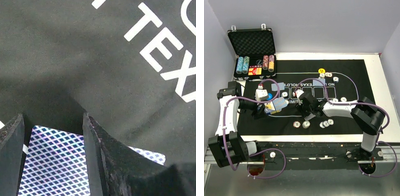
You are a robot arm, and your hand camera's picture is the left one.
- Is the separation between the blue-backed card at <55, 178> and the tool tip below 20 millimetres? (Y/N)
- N.
